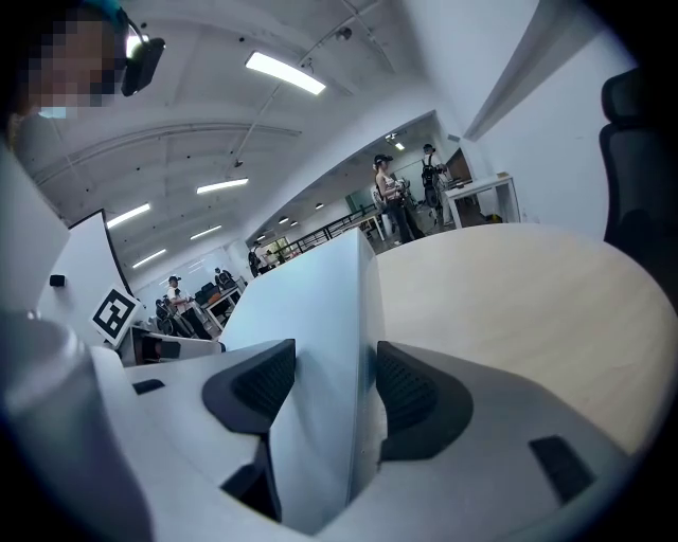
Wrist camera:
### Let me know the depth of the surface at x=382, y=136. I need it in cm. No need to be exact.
246 centimeters.

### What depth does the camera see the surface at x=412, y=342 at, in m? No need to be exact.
0.27 meters.

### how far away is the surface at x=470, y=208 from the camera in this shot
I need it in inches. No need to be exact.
121 inches.

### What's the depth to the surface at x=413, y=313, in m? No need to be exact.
0.34 meters.

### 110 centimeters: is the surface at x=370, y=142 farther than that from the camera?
Yes.

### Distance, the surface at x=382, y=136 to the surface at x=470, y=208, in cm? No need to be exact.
270 centimeters.

